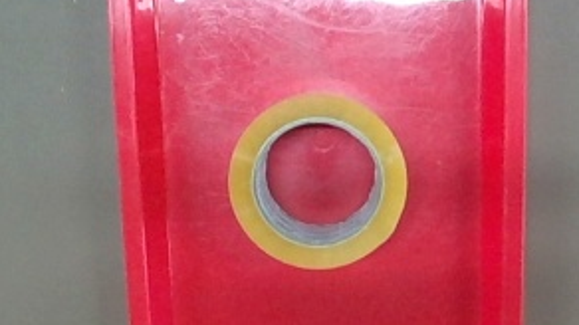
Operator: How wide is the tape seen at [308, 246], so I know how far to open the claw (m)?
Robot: about 0.113 meters
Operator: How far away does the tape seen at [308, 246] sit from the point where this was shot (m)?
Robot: about 0.488 meters
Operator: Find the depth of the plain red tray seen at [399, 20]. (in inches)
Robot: about 20.3 inches
